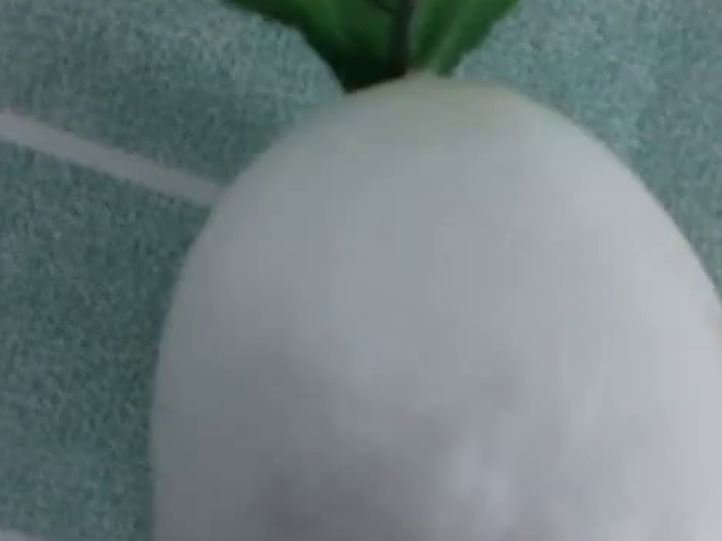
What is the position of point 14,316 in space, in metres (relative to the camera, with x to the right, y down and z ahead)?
(-0.036, 0.005, 0.144)

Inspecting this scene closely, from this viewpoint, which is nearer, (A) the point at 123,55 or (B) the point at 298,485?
(B) the point at 298,485

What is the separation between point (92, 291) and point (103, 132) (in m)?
0.017

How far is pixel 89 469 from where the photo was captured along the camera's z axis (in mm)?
143

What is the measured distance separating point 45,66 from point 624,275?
0.075m

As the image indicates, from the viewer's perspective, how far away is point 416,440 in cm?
8.8

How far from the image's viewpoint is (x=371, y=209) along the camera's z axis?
96 millimetres

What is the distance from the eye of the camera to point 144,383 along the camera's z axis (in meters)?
0.144

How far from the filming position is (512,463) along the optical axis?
0.088 m

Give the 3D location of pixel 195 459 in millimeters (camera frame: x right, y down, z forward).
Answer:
(-12, 13, 97)

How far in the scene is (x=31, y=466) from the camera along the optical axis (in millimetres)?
142

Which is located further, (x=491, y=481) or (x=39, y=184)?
(x=39, y=184)

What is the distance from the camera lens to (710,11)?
15.2 centimetres

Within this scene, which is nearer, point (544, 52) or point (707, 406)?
point (707, 406)

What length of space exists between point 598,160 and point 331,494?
3.4cm

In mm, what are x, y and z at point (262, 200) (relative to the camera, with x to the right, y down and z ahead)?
(-7, -5, 102)

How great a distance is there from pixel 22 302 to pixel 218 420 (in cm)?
5.5

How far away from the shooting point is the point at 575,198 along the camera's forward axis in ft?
0.325

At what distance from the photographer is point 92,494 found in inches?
5.61

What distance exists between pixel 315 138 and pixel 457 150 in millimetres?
12
